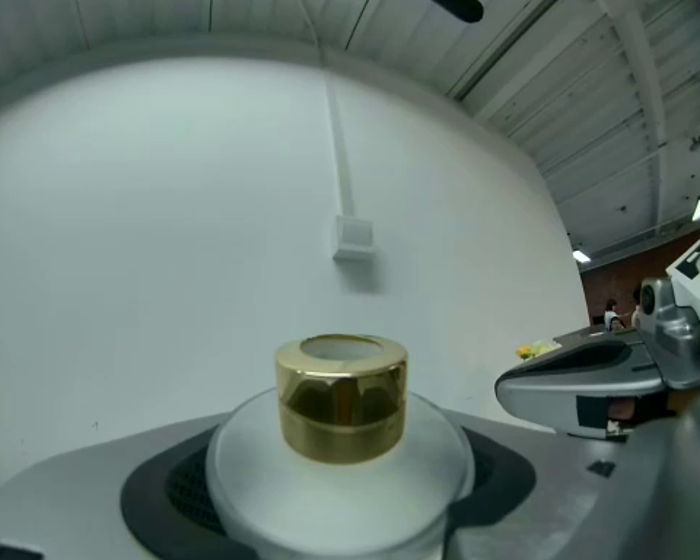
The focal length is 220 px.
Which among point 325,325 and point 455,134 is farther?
point 455,134

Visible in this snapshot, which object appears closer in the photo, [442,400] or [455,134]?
[442,400]

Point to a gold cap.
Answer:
[340, 397]

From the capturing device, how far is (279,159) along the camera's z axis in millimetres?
511

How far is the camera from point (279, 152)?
0.518 m

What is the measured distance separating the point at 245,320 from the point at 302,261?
6.43 inches

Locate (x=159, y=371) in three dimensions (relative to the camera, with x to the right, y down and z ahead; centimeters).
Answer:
(-33.2, 15.2, 28.6)

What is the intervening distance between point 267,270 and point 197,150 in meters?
0.366

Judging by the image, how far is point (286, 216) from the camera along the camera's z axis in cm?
46.9

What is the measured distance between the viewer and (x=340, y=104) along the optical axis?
68.8 cm

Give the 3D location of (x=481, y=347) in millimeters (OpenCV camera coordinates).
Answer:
(394, 193, 582)

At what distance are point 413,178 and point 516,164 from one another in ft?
4.069

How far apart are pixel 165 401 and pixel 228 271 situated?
26.6 cm

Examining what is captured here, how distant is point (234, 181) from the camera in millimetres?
448

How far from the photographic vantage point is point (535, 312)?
0.783 m

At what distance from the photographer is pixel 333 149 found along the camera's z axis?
0.591 metres

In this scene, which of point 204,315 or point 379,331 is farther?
point 379,331

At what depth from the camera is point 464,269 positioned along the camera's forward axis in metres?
0.647
